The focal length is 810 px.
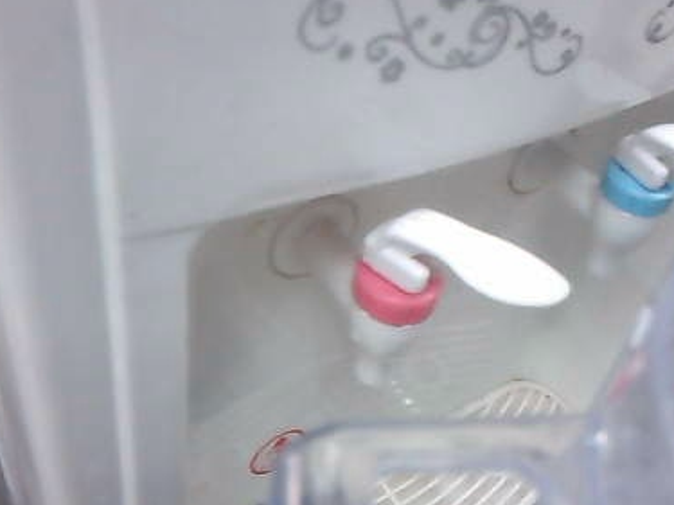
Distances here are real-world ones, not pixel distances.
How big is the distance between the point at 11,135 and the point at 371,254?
10.5cm

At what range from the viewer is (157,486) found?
0.231m

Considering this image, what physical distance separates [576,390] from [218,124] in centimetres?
32.4

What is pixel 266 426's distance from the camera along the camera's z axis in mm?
327

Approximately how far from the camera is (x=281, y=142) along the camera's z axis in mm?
170

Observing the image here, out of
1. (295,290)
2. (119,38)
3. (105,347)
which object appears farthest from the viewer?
(295,290)

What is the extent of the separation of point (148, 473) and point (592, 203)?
17.6 cm

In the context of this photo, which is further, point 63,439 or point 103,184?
point 63,439

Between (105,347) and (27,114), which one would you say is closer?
(27,114)

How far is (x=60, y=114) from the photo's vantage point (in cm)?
14.0

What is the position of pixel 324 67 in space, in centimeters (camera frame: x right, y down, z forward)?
(-0.3, -3.8, 16.4)

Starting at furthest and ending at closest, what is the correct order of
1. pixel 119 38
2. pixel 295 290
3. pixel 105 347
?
pixel 295 290
pixel 105 347
pixel 119 38

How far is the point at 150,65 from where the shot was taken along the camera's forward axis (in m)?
0.142

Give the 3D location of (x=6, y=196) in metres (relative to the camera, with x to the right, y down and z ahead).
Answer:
(-0.059, -0.010, 0.147)

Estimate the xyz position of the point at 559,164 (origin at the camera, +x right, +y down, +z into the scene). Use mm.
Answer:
(86, -34, 311)

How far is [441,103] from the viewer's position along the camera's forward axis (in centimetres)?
18.9

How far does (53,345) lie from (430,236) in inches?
3.61

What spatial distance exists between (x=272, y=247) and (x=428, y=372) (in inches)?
5.95

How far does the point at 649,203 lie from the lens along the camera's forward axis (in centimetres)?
26.9

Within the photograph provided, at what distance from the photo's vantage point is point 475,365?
0.408 m

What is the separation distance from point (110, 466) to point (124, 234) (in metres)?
0.077

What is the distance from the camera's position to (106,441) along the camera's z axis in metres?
0.205
